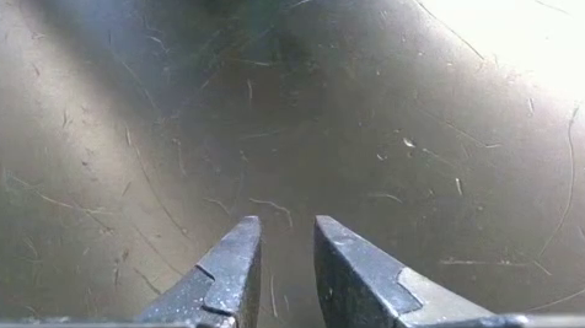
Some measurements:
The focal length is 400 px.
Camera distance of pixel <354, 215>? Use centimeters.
20.6
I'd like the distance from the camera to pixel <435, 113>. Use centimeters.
22.8
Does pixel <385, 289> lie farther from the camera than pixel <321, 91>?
no
